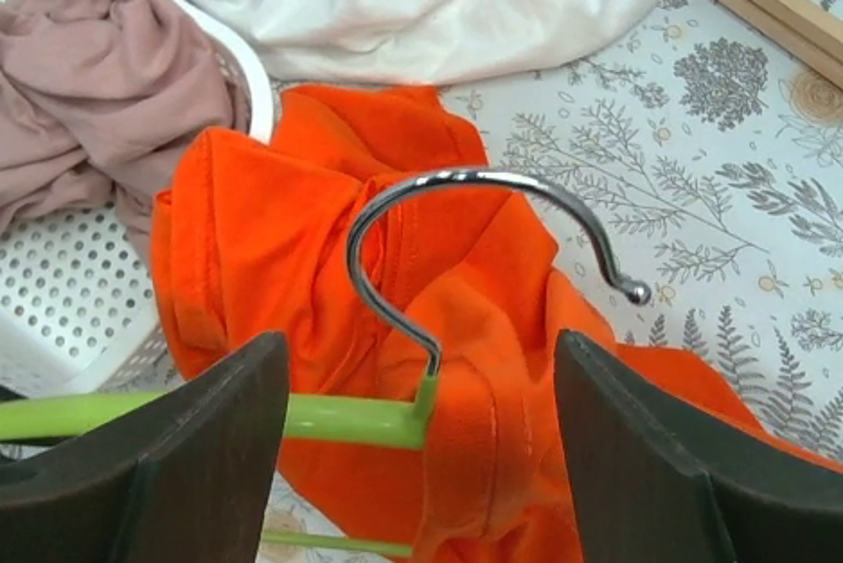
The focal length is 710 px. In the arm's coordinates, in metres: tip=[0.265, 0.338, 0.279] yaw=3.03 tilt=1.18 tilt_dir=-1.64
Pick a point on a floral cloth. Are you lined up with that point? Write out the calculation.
Floral cloth: at (818, 258)
Spot straight below the gripper: (429, 363)
Error right in the picture ≈ 0.201 m
Error up in the picture ≈ 0.096 m
Picture right, in the arm's axes = (cos(yaw), sin(yaw)) = (cos(3.03), sin(3.03)) = (-0.994, 0.111)
Picture up, in the arm's axes = (-sin(yaw), cos(yaw)) = (-0.111, -0.994)
Move = error right × picture right + error up × picture up = 0.201 × (-0.994, 0.111) + 0.096 × (-0.111, -0.994) = (-0.210, -0.073) m
Target = tip + move = (0.265, 0.338) + (-0.210, -0.073) = (0.055, 0.265) m
Distance to move = √((-0.210)² + (-0.073)²) = 0.222 m
Lined up (within 0.02 m)? 0.222 ≥ 0.02, so no
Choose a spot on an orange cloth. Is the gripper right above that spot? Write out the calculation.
Orange cloth: at (252, 218)
Spot straight below the gripper: (429, 363)
Error right in the picture ≈ -0.095 m
Error up in the picture ≈ 0.089 m
Picture right, in the arm's axes = (cos(yaw), sin(yaw)) = (cos(3.03), sin(3.03)) = (-0.994, 0.111)
Picture up, in the arm's axes = (-sin(yaw), cos(yaw)) = (-0.111, -0.994)
Move = error right × picture right + error up × picture up = -0.095 × (-0.994, 0.111) + 0.089 × (-0.111, -0.994) = (0.085, -0.099) m
Target = tip + move = (0.265, 0.338) + (0.085, -0.099) = (0.350, 0.239) m
Distance to move = √(0.085² + (-0.099)²) = 0.130 m
Lined up (within 0.02 m)? 0.130 ≥ 0.02, so no
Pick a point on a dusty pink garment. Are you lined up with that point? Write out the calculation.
Dusty pink garment: at (63, 96)
Spot straight below the gripper: (429, 363)
Error right in the picture ≈ -0.217 m
Error up in the picture ≈ 0.173 m
Picture right, in the arm's axes = (cos(yaw), sin(yaw)) = (cos(3.03), sin(3.03)) = (-0.994, 0.111)
Picture up, in the arm's axes = (-sin(yaw), cos(yaw)) = (-0.111, -0.994)
Move = error right × picture right + error up × picture up = -0.217 × (-0.994, 0.111) + 0.173 × (-0.111, -0.994) = (0.196, -0.196) m
Target = tip + move = (0.265, 0.338) + (0.196, -0.196) = (0.461, 0.142) m
Distance to move = √(0.196² + (-0.196)²) = 0.277 m
Lined up (within 0.02 m)? 0.277 ≥ 0.02, so no
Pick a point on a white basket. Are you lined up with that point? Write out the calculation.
White basket: at (53, 313)
Spot straight below the gripper: (429, 363)
Error right in the picture ≈ -0.256 m
Error up in the picture ≈ 0.071 m
Picture right, in the arm's axes = (cos(yaw), sin(yaw)) = (cos(3.03), sin(3.03)) = (-0.994, 0.111)
Picture up, in the arm's axes = (-sin(yaw), cos(yaw)) = (-0.111, -0.994)
Move = error right × picture right + error up × picture up = -0.256 × (-0.994, 0.111) + 0.071 × (-0.111, -0.994) = (0.247, -0.099) m
Target = tip + move = (0.265, 0.338) + (0.247, -0.099) = (0.512, 0.239) m
Distance to move = √(0.247² + (-0.099)²) = 0.266 m
Lined up (within 0.02 m)? 0.266 ≥ 0.02, so no
